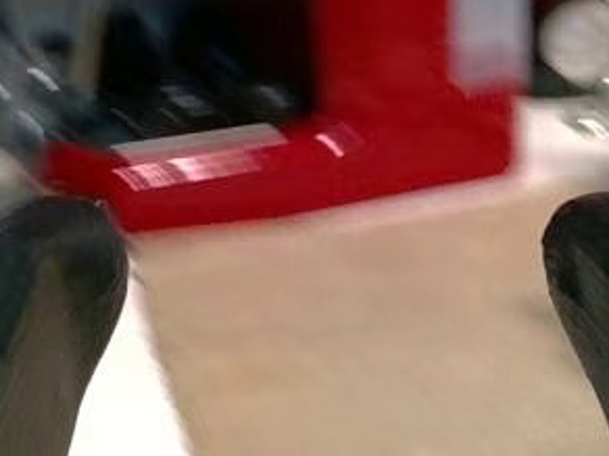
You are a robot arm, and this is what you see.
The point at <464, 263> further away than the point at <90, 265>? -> yes
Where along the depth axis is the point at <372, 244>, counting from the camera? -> 36.8 centimeters
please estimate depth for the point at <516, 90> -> 42.1 centimeters
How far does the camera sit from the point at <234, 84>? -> 40.5 centimeters
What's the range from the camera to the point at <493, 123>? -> 42.0 centimeters
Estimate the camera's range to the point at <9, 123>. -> 37.8 centimeters
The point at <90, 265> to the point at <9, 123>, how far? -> 31.4 centimeters
